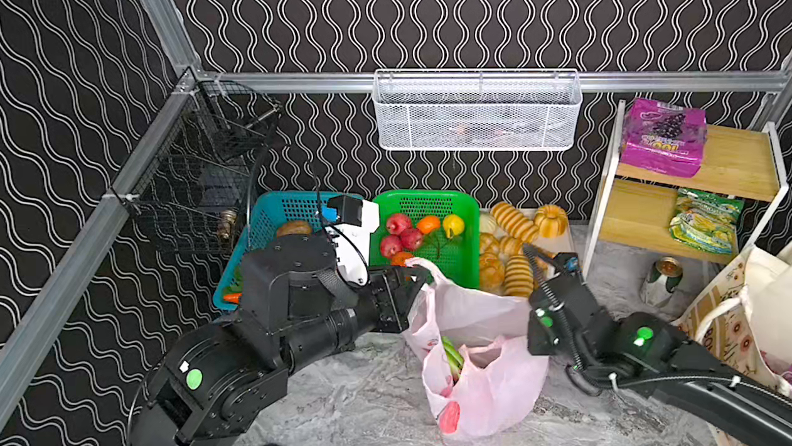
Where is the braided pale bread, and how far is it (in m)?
(490, 245), 1.131 m
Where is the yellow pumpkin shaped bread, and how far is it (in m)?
(551, 221), 1.179 m
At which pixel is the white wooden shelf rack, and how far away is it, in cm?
(743, 164), 87.1 cm
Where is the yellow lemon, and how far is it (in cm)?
(452, 225), 115.9 cm
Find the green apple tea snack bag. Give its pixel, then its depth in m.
(706, 221), 0.974 m
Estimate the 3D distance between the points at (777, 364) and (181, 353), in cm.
94.0
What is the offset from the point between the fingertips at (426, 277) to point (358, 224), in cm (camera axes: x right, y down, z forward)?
-6.4, -5.6, -8.4
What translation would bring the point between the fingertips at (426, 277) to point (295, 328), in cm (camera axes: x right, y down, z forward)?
-10.0, 4.2, -17.0
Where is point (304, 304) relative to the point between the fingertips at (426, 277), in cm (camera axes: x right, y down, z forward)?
-8.6, 2.0, -18.6
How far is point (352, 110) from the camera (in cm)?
103.0
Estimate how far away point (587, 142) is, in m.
1.09
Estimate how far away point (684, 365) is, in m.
0.48
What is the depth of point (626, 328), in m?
0.52
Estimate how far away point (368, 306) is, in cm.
47.2
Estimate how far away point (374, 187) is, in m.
1.20
